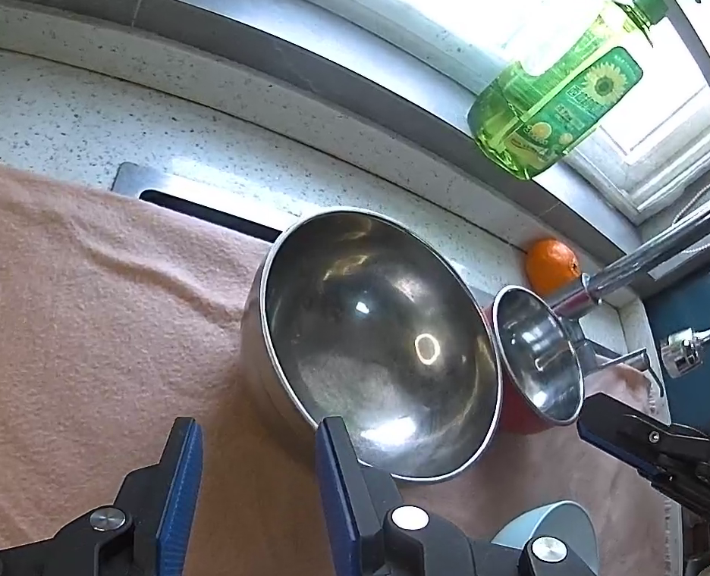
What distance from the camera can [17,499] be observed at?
14.4 centimetres

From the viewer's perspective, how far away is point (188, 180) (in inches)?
12.72

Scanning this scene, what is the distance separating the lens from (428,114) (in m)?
0.416

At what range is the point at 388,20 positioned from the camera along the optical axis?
0.431 meters

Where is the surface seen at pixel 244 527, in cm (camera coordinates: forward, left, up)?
(19.9, 4.9, -11.5)

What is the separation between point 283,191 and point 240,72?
0.108 meters

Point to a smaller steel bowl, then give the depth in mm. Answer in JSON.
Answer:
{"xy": [541, 360], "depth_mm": 358}

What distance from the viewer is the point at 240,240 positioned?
276 mm

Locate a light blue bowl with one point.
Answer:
[552,527]

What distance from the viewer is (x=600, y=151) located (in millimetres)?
629

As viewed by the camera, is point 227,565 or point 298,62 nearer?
point 227,565

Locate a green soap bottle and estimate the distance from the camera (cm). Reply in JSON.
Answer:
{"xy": [560, 102], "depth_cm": 37.2}

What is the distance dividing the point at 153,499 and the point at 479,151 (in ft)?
1.481

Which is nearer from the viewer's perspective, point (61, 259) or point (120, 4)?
point (61, 259)

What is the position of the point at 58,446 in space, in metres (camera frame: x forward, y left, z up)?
(0.166, 0.127, -0.070)

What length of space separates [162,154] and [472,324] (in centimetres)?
25.0

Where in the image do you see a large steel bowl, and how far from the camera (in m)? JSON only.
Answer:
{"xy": [378, 337], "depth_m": 0.263}

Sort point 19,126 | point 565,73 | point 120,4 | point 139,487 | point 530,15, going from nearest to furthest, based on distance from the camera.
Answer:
point 139,487 → point 19,126 → point 120,4 → point 565,73 → point 530,15

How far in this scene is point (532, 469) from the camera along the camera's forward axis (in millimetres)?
339

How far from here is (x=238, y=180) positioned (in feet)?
1.154

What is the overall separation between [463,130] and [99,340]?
37.9 cm
